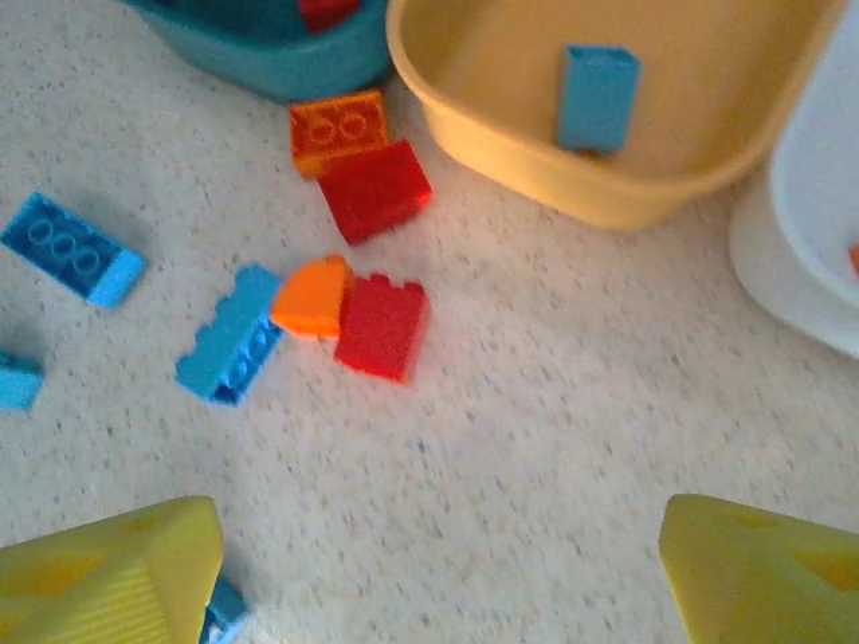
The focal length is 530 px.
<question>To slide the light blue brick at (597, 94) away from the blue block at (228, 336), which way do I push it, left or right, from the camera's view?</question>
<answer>right</answer>
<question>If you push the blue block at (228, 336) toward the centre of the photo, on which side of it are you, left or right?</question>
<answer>left</answer>
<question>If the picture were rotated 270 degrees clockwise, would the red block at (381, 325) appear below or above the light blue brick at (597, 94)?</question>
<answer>below</answer>
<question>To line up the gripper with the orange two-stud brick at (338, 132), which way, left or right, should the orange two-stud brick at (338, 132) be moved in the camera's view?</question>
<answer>right</answer>
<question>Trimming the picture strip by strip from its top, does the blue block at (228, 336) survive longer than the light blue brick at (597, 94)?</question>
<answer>yes</answer>
